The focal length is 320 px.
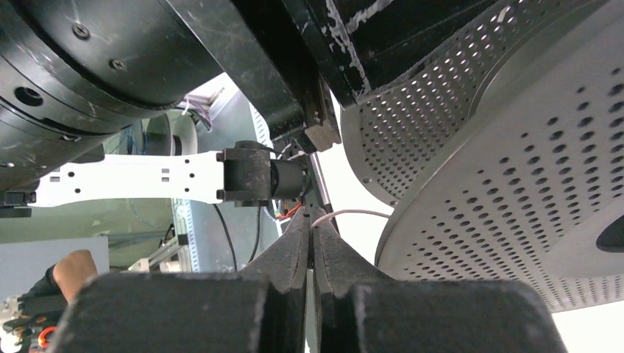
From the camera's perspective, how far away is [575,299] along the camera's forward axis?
151 millimetres

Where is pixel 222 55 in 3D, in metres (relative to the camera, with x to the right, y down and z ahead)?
(-0.019, -0.025, 0.066)

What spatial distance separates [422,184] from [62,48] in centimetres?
8.7

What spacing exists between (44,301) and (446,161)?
3.522 ft

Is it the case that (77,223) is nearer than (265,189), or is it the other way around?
(265,189)

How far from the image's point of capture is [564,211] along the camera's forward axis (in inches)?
3.21

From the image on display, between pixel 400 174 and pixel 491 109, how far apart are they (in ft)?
0.336

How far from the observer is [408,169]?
15.4 centimetres

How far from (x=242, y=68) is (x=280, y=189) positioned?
398 mm

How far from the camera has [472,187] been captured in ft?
0.224

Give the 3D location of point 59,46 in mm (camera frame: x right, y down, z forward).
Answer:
(-59, -30, 72)

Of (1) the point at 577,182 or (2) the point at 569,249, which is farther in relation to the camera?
(2) the point at 569,249

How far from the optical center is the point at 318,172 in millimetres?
490

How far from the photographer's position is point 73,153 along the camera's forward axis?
107mm

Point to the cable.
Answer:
(357, 212)

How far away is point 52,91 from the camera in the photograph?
3.11 inches

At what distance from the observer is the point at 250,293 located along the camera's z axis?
32 mm

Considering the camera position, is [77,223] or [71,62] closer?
[71,62]
